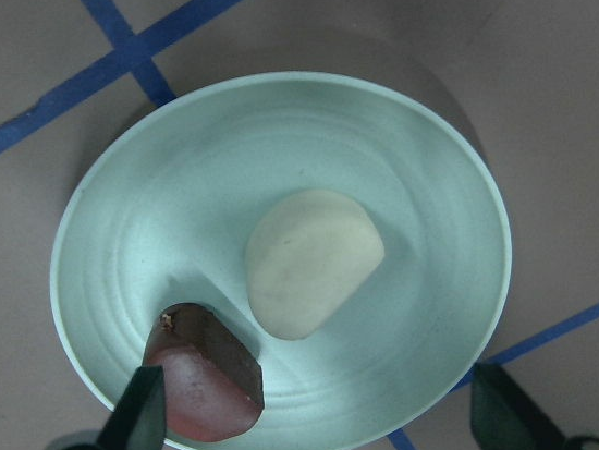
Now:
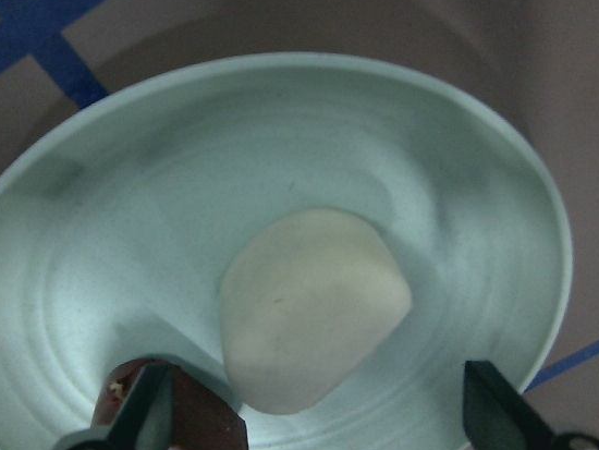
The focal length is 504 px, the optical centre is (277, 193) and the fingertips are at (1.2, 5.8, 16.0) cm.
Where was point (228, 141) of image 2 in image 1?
[257, 135]
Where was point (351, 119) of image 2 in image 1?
[344, 123]
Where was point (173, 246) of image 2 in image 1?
[214, 214]
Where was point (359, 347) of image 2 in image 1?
[345, 281]
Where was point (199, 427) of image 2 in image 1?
[226, 354]
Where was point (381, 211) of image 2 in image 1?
[368, 196]
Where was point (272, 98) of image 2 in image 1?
[289, 105]
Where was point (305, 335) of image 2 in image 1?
[306, 270]
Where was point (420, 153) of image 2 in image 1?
[395, 151]
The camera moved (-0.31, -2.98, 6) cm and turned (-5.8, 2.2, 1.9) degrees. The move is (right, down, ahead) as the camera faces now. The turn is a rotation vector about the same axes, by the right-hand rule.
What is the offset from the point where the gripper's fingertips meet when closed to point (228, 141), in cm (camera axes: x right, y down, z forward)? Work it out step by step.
Same point in image 1: (257, 135)
Lens distortion: small
Without the rotation = (257, 135) rotated by (5.8, -2.2, -1.9) degrees = (234, 83)
Parallax in y = 83 - 141 = -58 px
Pixels from centre = 83 - 193 = -110 px
Depth = (focal length · move down - pixels from centre · move ahead) / parallax = (504 · (-2.98) - (-110) · 6) / (-58) = (-1501.92 - (-660)) / (-58) = -841.92 / (-58) = 14.5 cm
Right of the camera = (x - centre x) · depth / focal length = (228 - 277) · 14.5 / 504 = -1.4 cm
Down from the camera = (y - centre y) · depth / focal length = (141 - 193) · 14.5 / 504 = -1.5 cm
From the fingertips = (right, down, depth) - fingertips = (-1.4, -1.5, 14.5) - (1.2, 5.8, 16.0) = (-2.6, -7.3, -1.5) cm
If I closed now, would that point be between the fingertips? no
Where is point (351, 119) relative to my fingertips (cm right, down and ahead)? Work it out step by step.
Same point in image 1: (344, 123)
Lens distortion: small
Without the rotation = (344, 123) rotated by (5.8, -2.2, -1.9) degrees = (322, 69)
Parallax in y = 69 - 119 = -50 px
Pixels from centre = 69 - 193 = -124 px
Depth = (focal length · move down - pixels from centre · move ahead) / parallax = (504 · (-2.98) - (-124) · 6) / (-50) = (-1501.92 - (-744)) / (-50) = -757.92 / (-50) = 15.2 cm
Right of the camera = (x - centre x) · depth / focal length = (351 - 277) · 15.2 / 504 = 2.2 cm
Down from the camera = (y - centre y) · depth / focal length = (119 - 193) · 15.2 / 504 = -2.2 cm
From the fingertips = (right, down, depth) - fingertips = (2.2, -2.2, 15.2) - (1.2, 5.8, 16.0) = (1.0, -8.0, -0.8) cm
If I closed now, would that point be between the fingertips? no
